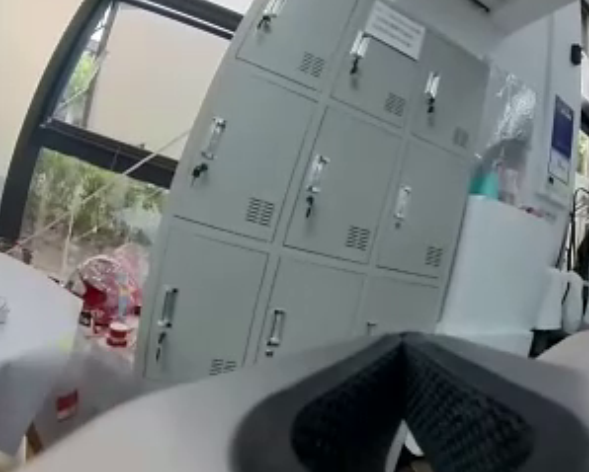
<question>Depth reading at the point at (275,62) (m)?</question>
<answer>Its depth is about 0.782 m.</answer>
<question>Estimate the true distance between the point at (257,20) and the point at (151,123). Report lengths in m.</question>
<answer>I get 0.911 m.</answer>
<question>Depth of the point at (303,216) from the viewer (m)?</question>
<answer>Approximately 0.841 m.</answer>
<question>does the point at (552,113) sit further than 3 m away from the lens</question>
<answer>no</answer>
